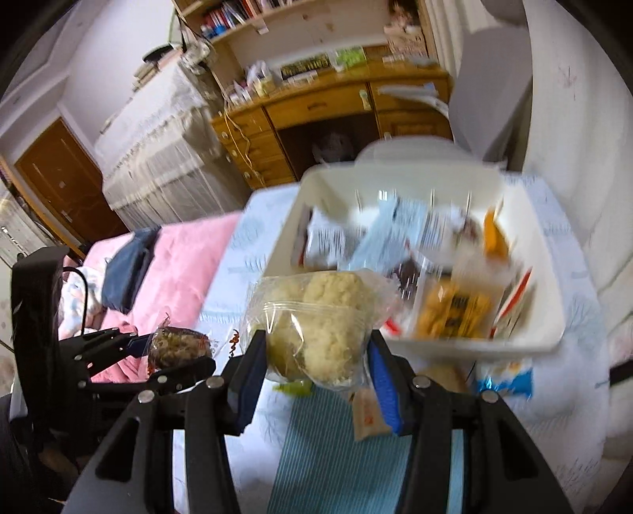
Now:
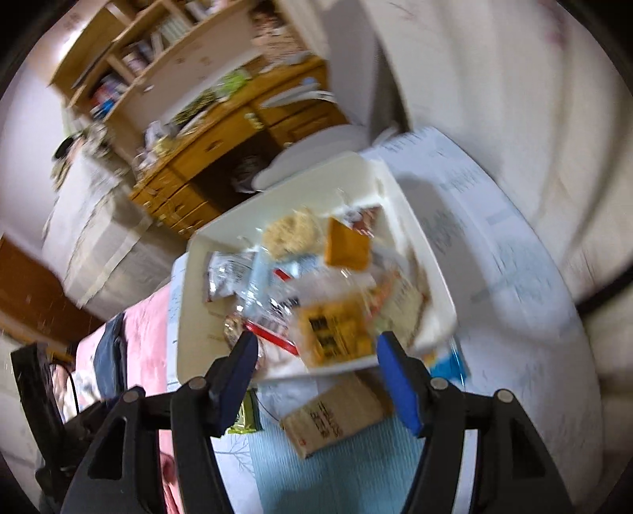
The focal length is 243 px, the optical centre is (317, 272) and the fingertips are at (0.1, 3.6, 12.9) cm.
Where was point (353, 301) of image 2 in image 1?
[496, 294]
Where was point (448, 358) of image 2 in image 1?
[526, 373]
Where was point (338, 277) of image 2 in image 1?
[489, 267]
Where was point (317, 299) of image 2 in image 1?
[469, 279]
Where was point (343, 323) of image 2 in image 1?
[479, 311]
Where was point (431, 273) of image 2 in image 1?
[540, 298]
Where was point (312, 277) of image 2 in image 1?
[465, 257]
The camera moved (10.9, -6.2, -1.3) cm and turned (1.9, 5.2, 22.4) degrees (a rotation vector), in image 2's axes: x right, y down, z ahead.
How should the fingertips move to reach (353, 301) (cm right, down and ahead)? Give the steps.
Same point in image 1: (496, 294)
Lens distortion: too large to triangulate
Depth: about 21.3 cm
Right of the camera = (x - centre x) * depth / focal length = (353 - 317) * 21.3 / 243 = 3.2 cm
Down from the camera = (y - centre y) * depth / focal length = (301 - 272) * 21.3 / 243 = 2.5 cm
Offset = (right, down, depth) - fingertips = (3.2, 2.5, 21.3) - (0.1, 3.6, 12.9) = (3.1, -1.1, 8.4) cm
Is that point where the fingertips would close? no
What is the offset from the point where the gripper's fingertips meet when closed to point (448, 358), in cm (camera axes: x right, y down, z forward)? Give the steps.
Same point in image 1: (526, 373)
Lens distortion: too large to triangulate
Depth: about 21.0 cm
Right of the camera: about 13.4 cm
Down from the camera: about 8.8 cm
Offset = (right, down, depth) - fingertips = (13.4, 8.8, 21.0) - (0.1, 3.6, 12.9) = (13.3, 5.2, 8.1) cm
Is that point where the fingertips would close? no
